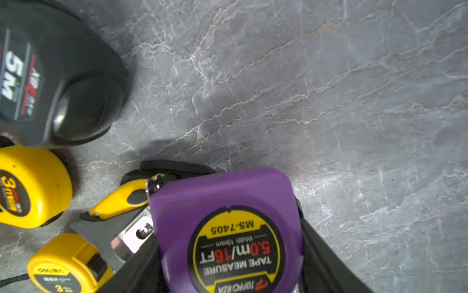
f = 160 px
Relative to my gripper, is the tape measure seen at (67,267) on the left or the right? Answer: The tape measure seen at (67,267)? left.
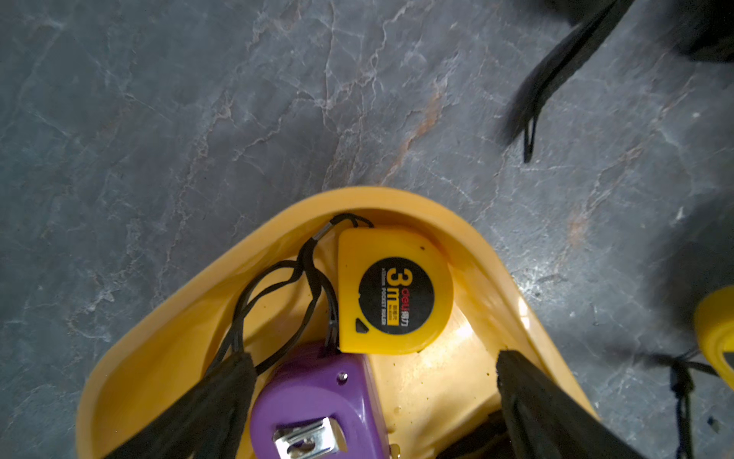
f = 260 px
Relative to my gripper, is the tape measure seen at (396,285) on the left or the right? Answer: The tape measure seen at (396,285)? right.
